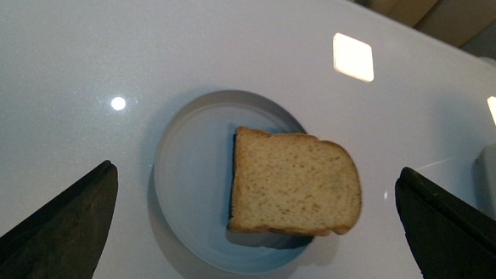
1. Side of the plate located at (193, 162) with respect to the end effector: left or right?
left
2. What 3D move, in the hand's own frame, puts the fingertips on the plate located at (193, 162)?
Left 4.1 centimetres; down 16.8 centimetres; forward 20.8 centimetres
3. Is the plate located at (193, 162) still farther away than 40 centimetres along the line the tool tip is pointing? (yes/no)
No
